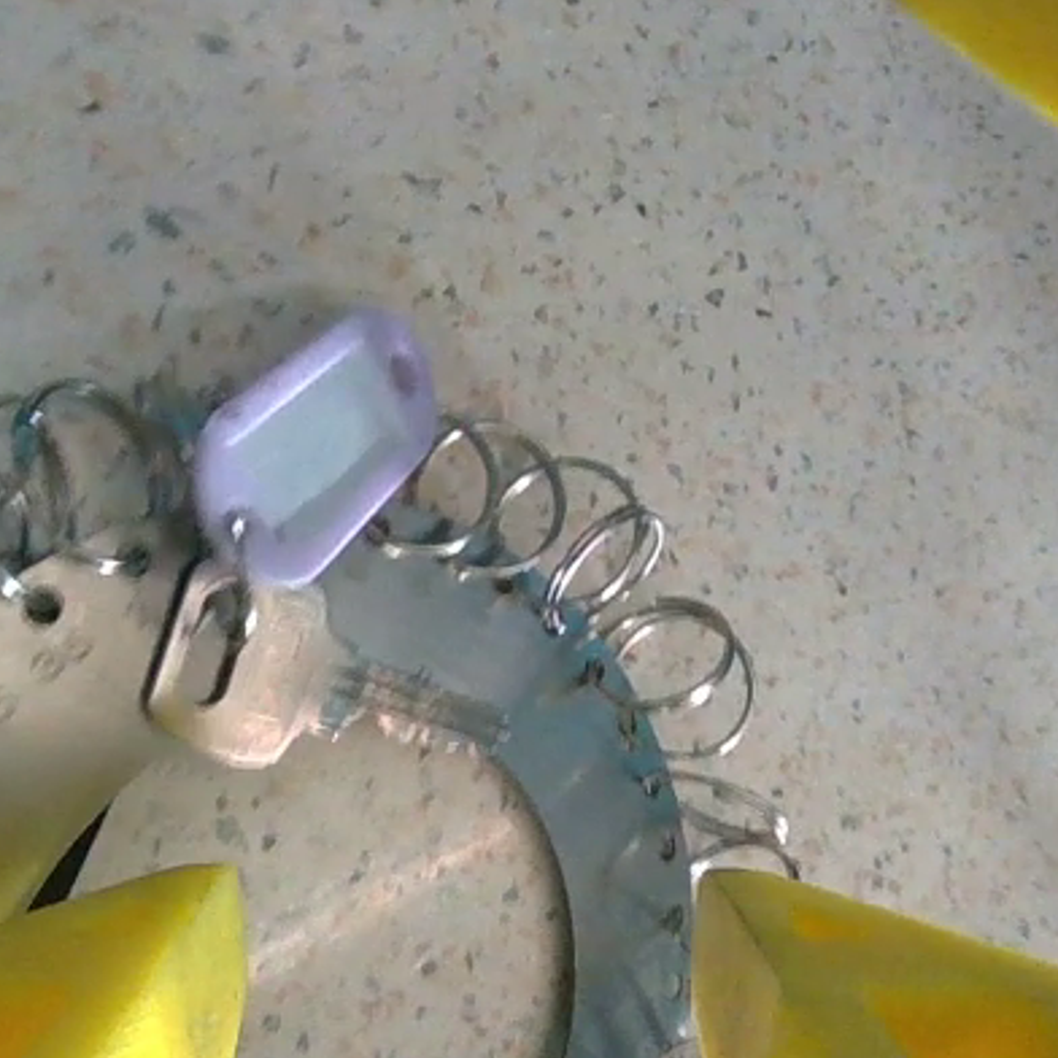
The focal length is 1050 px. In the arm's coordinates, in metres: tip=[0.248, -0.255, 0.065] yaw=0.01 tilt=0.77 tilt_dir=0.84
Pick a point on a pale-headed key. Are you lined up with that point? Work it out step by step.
Pale-headed key: at (276, 678)
Where the gripper would land, going straight down: (248, 817)
Gap right in the picture ≈ 0.001 m
Gap up in the picture ≈ 0.018 m
Picture right, in the arm's axes = (cos(yaw), sin(yaw)) = (cos(0.01), sin(0.01)) = (1.000, 0.010)
Picture up, in the arm's axes = (-sin(yaw), cos(yaw)) = (-0.010, 1.000)
Move = gap right × picture right + gap up × picture up = 0.001 × (1.000, 0.010) + 0.018 × (-0.010, 1.000) = (0.001, 0.018) m
New position = tip + move = (0.248, -0.255) + (0.001, 0.018) = (0.249, -0.237) m
Length of the move = √(0.001² + 0.018²) = 0.018 m
Lined up (within 0.02 m)? 0.018 < 0.02, so yes
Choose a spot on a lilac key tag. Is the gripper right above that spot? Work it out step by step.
Lilac key tag: at (306, 454)
Where the gripper would land, going straight down: (248, 817)
Gap right in the picture ≈ -0.001 m
Gap up in the picture ≈ 0.045 m
Picture right, in the arm's axes = (cos(yaw), sin(yaw)) = (cos(0.01), sin(0.01)) = (1.000, 0.010)
Picture up, in the arm's axes = (-sin(yaw), cos(yaw)) = (-0.010, 1.000)
Move = gap right × picture right + gap up × picture up = -0.001 × (1.000, 0.010) + 0.045 × (-0.010, 1.000) = (-0.001, 0.045) m
New position = tip + move = (0.248, -0.255) + (-0.001, 0.045) = (0.247, -0.210) m
Length of the move = √((-0.001)² + 0.045²) = 0.045 m
Lined up (within 0.02 m)? 0.045 ≥ 0.02, so no
